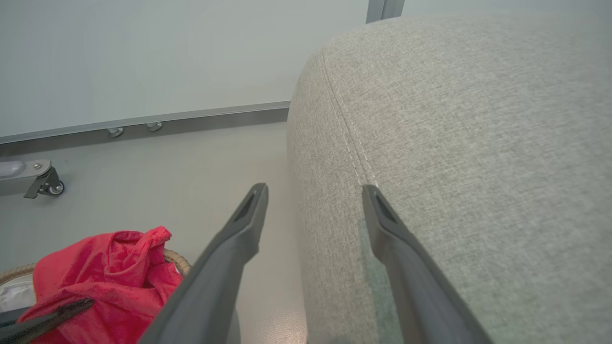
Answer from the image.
(1) Is pixel (549, 263) farther from the camera than pixel (200, 235)?
Solution: no
(2) From this vantage point, how far off is pixel (467, 291) in millimetres? Tell me briefly.
Solution: The camera sees pixel (467, 291) at a depth of 88 mm.
(3) Is pixel (399, 116) or pixel (152, 48) the nearer one? Tell me briefly.
Solution: Comparing pixel (399, 116) with pixel (152, 48), the nearer to the camera is pixel (399, 116).
